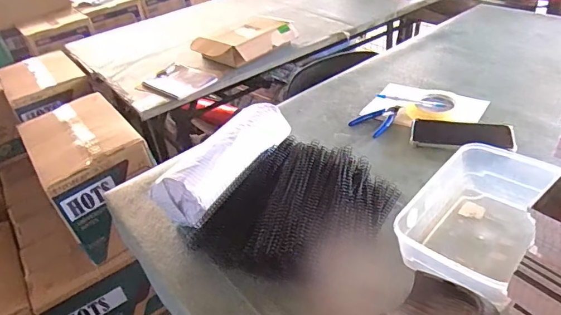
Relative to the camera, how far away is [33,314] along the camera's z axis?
1.181m

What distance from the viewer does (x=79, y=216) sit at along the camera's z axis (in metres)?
1.144

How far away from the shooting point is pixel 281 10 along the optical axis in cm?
215.8

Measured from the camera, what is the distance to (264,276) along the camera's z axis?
1.789ft

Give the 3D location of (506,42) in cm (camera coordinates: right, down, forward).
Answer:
(58.9, -30.2, 109.8)

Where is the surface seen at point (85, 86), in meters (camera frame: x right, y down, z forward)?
(-0.813, -0.296, 1.748)

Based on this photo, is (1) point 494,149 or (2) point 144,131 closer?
(1) point 494,149

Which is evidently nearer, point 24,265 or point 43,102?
point 24,265

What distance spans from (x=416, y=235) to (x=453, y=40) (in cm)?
76.0

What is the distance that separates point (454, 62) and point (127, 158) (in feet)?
2.940

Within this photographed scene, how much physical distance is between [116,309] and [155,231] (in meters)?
0.789

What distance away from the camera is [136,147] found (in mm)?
1175

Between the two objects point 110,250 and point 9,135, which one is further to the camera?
point 9,135

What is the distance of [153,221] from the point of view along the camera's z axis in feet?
2.305

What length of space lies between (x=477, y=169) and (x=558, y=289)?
1.078 ft

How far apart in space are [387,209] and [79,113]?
1.169 metres

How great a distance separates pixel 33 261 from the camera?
131.6 cm

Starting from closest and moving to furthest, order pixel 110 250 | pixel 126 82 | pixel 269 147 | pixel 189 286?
1. pixel 189 286
2. pixel 269 147
3. pixel 110 250
4. pixel 126 82

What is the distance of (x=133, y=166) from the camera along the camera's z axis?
117.8 centimetres

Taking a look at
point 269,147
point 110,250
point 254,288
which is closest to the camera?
point 254,288

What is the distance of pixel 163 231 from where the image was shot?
2.249 ft

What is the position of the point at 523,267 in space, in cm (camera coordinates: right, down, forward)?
(20.5, 9.4, 35.5)

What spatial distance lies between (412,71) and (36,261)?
1241mm
